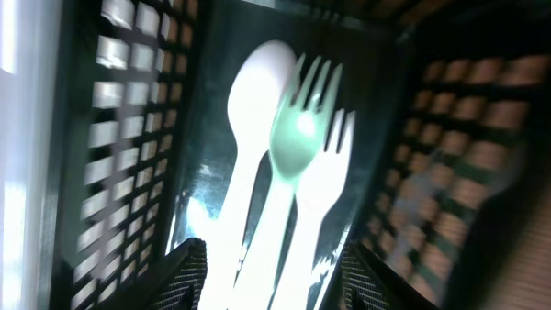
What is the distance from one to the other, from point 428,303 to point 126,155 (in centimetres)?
10.0

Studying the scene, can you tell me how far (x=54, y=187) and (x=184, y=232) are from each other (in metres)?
0.10

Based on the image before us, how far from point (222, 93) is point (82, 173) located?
0.255 feet

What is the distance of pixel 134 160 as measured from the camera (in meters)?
0.11

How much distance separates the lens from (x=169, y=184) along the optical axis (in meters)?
0.15

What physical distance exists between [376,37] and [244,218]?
0.363 feet

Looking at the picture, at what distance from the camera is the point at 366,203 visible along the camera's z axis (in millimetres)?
154

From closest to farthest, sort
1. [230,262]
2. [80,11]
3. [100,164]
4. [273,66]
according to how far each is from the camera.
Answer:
[80,11], [100,164], [273,66], [230,262]

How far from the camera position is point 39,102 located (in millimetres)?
69

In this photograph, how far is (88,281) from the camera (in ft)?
0.34

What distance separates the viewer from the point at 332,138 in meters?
0.15

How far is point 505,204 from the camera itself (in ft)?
0.25

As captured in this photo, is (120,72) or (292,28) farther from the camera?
(292,28)

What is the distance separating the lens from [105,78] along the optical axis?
0.273 ft

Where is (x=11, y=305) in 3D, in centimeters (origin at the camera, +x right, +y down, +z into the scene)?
(-7.1, 4.1, 8.0)

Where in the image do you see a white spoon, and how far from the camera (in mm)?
(249, 110), 120 mm

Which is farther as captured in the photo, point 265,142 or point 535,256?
point 535,256

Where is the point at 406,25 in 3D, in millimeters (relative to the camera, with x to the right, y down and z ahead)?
(56, -55, 127)
